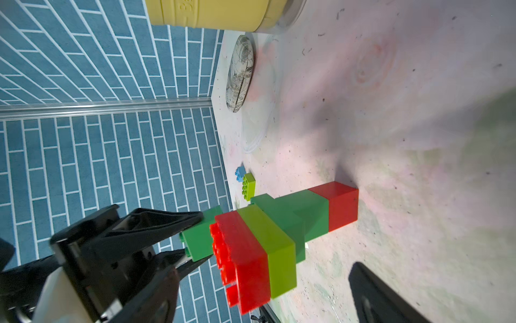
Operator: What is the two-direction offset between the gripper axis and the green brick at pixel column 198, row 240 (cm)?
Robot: left 5.9, down 4.5
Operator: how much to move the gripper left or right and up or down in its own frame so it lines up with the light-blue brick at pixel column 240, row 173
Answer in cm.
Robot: left 6.2, down 15.8
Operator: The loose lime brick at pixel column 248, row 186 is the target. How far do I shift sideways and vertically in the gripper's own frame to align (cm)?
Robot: left 3.3, down 15.7
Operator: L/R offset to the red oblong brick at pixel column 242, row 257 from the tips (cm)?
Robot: left 1.1
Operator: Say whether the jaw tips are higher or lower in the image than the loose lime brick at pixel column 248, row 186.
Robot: Lower.
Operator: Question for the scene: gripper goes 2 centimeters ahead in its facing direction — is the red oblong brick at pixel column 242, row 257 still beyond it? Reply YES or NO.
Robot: NO.
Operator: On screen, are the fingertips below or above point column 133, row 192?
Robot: Below.
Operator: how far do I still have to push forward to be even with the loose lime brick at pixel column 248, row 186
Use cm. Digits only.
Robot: 32.5
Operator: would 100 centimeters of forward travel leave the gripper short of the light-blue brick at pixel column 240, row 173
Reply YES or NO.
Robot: NO.
